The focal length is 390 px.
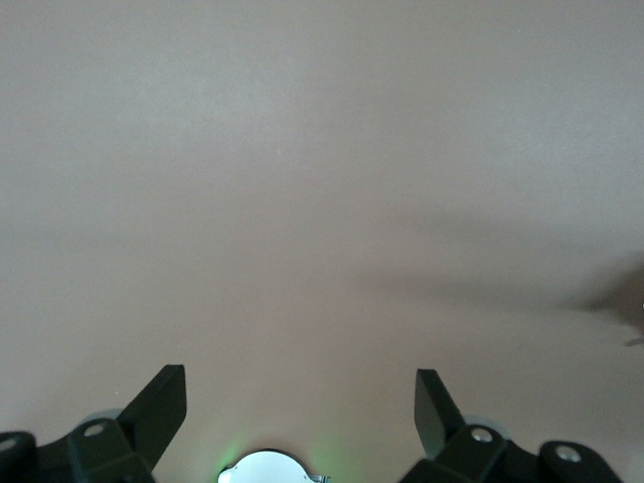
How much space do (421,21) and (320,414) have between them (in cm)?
61.4

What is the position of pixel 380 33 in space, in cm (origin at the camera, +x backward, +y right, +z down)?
(-51.5, 7.5, -28.2)

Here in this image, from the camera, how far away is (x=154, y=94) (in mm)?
550

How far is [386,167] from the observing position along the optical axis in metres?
0.556

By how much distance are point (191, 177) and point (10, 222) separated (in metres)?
0.307

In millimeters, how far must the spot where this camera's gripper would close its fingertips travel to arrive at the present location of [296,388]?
518

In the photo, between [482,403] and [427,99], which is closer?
[427,99]

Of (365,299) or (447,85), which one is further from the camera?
(365,299)

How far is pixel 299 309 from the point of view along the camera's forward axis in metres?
0.616

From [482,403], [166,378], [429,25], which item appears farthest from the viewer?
[482,403]

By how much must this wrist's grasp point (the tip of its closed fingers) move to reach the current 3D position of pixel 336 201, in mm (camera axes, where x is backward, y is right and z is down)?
(-408, 27, -127)

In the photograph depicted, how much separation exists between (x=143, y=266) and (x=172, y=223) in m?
0.087

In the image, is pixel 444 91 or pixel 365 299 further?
pixel 365 299

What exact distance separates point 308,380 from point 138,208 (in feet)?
1.260

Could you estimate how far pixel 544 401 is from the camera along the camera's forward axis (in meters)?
0.626

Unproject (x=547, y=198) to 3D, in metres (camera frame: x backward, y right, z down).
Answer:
(-0.552, 0.318, -0.067)

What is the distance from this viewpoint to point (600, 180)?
1.777ft

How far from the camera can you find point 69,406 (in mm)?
685

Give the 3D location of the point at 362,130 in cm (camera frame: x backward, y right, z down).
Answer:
(-54.7, 5.3, -16.2)

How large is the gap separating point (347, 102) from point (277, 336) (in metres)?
0.373

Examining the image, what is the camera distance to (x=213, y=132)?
55.9cm

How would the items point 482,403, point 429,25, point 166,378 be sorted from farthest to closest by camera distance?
1. point 482,403
2. point 429,25
3. point 166,378

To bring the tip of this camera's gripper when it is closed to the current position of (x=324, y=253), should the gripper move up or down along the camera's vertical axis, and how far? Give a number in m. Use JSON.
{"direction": "up", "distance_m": 0.051}

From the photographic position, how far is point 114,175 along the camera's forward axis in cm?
58.2

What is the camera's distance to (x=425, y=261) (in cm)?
58.5

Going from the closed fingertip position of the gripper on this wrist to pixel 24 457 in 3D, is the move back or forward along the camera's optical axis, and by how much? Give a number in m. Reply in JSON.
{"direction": "back", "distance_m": 0.068}

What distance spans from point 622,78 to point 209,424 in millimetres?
813
